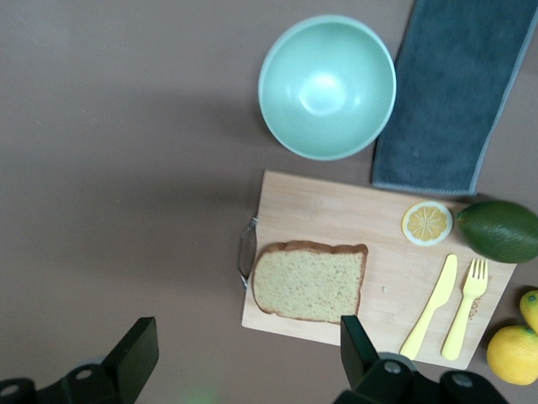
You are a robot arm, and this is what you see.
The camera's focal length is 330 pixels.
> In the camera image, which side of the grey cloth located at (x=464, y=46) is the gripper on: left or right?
Left.
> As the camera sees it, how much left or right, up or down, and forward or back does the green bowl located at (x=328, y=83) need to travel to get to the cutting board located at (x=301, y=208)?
1.0 in left, then 5.4 in down, then 2.0 in forward.
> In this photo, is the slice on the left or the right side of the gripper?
Right.
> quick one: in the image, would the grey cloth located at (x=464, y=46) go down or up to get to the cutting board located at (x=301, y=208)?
Down.
